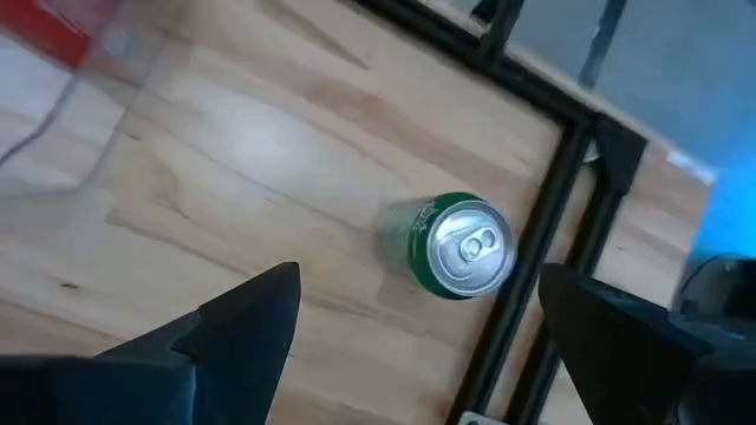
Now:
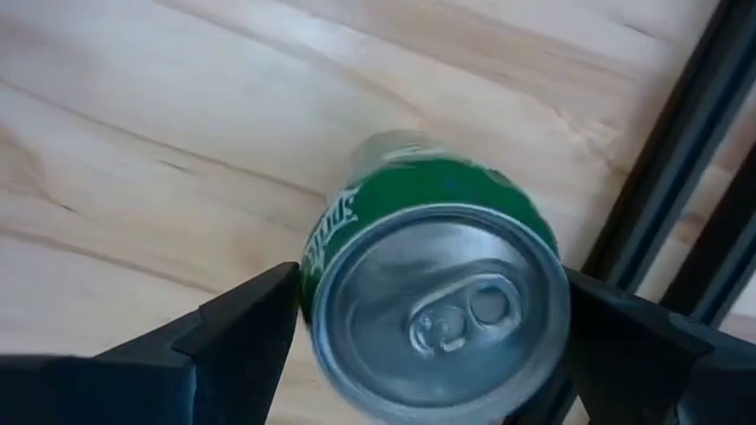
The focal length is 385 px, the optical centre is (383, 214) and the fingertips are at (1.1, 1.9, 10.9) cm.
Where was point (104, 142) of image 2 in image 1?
[226, 178]
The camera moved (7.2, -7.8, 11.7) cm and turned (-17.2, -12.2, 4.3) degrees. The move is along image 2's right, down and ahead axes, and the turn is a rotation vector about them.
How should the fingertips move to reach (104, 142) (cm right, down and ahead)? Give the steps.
In image 1: (226, 178)
Lens distortion: small
Without the rotation = (226, 178) rotated by (17.2, 12.2, -4.3) degrees = (302, 70)
Disparity in x = 302 − 104 = 198 px
Pixels from centre = 302 − 383 = -81 px
Depth = (focal length × move right − pixels from centre × move ahead) ÷ disparity = (385 × 7.2 − (-81) × 11.7) ÷ 198 = (2772 − (-947.7)) ÷ 198 = 3719.7 ÷ 198 = 18.8 cm
Right of the camera ≈ -13.9 cm
Down from the camera ≈ -3.6 cm
Offset = (right, down, depth) − fingertips = (-13.9, -3.6, 18.8) − (1.1, 1.9, 10.9) = (-15.0, -5.5, 7.9) cm
Between the fingers? no
